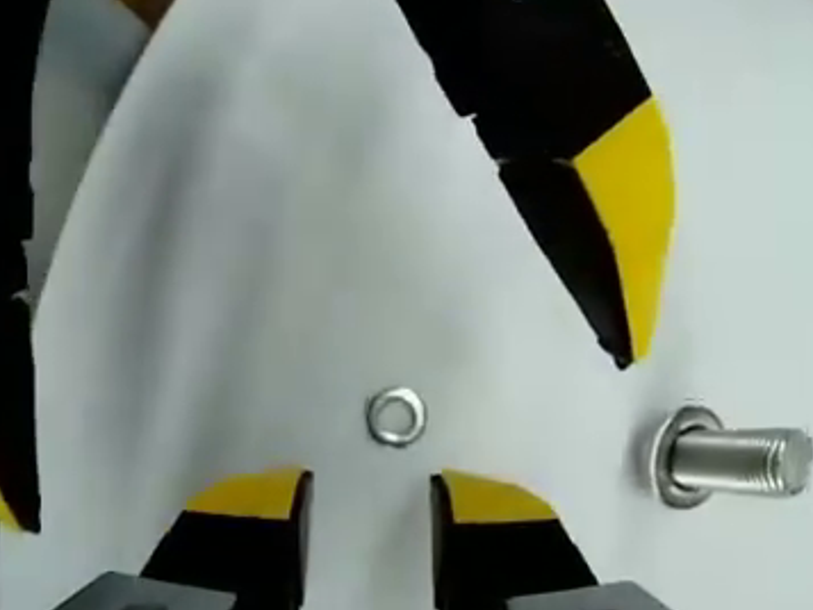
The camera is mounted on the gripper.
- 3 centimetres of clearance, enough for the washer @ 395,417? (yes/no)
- yes
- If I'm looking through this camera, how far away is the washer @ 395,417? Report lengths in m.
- Its depth is about 0.145 metres.
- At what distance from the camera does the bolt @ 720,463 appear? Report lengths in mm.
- Roughly 98 millimetres from the viewpoint.
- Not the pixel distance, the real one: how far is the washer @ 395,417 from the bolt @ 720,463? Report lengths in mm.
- Roughly 103 millimetres.
